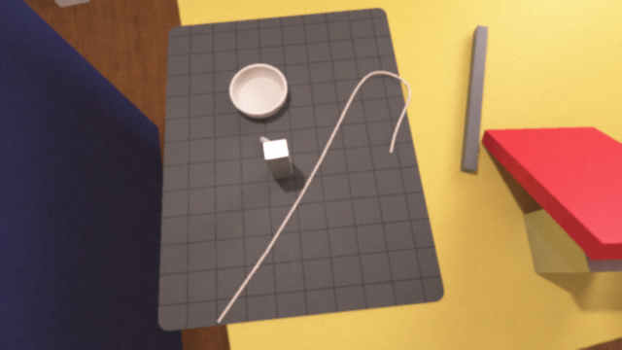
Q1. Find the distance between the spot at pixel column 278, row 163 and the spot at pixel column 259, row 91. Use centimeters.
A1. Approx. 15 centimetres.

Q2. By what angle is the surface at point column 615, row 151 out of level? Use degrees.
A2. Approx. 39°.

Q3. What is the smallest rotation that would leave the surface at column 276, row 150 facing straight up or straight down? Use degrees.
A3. Approx. 0°.

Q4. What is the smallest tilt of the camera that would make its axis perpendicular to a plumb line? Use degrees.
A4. Approx. 73°.

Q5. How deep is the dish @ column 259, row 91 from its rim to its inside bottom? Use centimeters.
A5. Approx. 2 centimetres.

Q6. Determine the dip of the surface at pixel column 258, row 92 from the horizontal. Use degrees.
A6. Approx. 0°.

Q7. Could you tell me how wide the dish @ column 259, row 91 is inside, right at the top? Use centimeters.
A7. Approx. 8 centimetres.

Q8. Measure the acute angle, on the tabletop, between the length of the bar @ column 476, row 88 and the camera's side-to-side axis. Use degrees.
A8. Approx. 77°.

